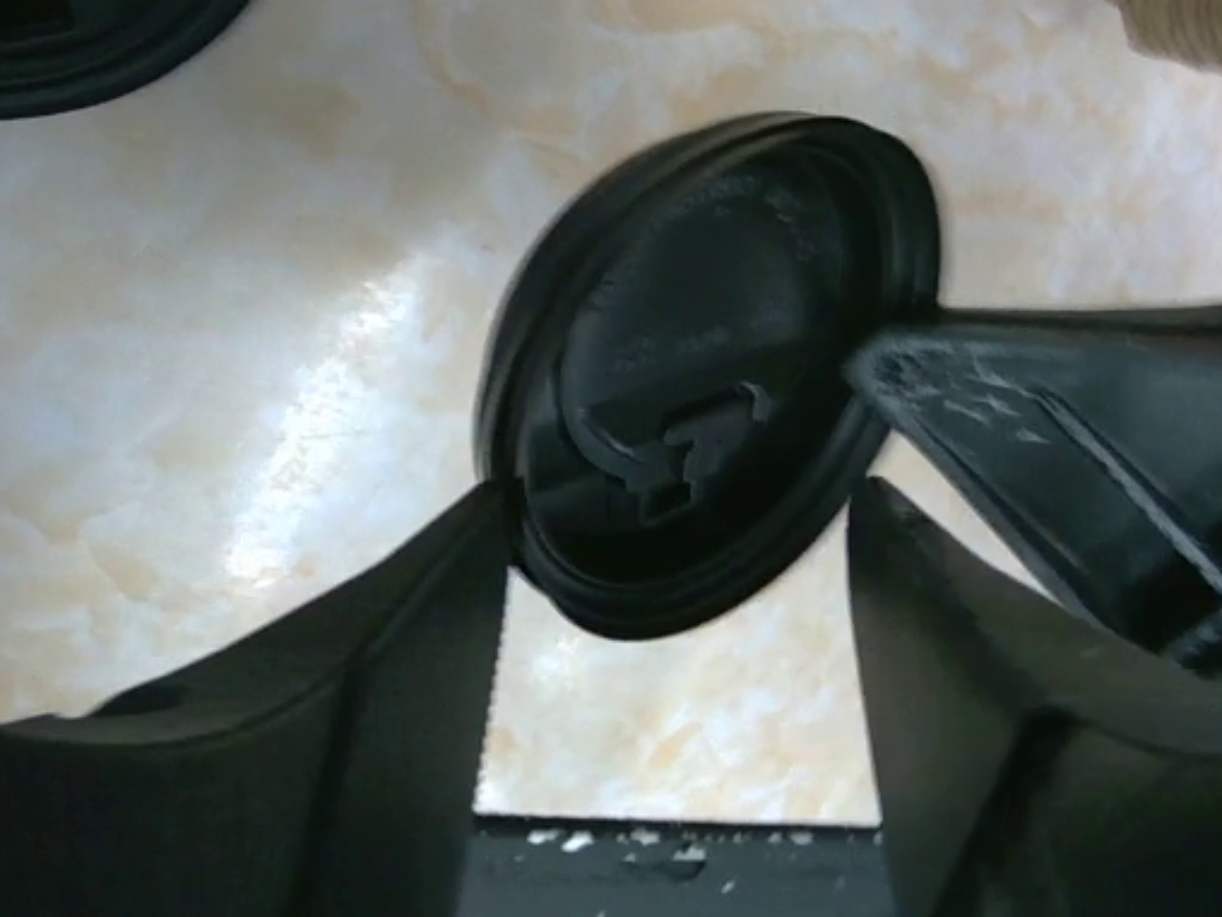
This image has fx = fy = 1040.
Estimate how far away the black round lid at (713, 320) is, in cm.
15.8
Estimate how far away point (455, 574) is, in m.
0.111
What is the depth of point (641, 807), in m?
0.369
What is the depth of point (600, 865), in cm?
36.5
